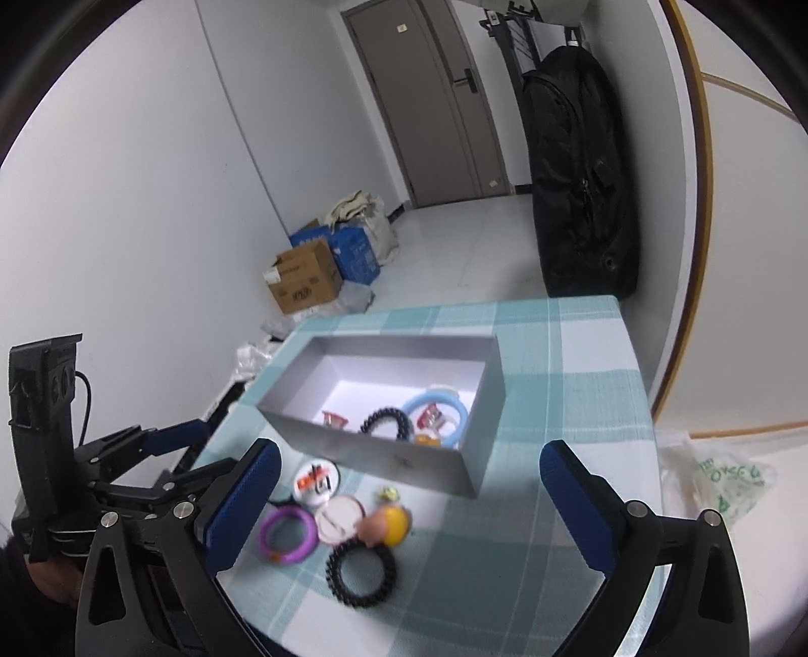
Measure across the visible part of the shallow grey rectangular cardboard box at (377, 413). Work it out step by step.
Actual span ≈ 11.4 cm
Edge pixels: (364, 472), (396, 335)
Apparent span = √((396 − 364)² + (472 − 335)²) = 141 px
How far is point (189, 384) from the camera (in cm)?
91.5
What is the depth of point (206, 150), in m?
0.86
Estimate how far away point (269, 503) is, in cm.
22.8
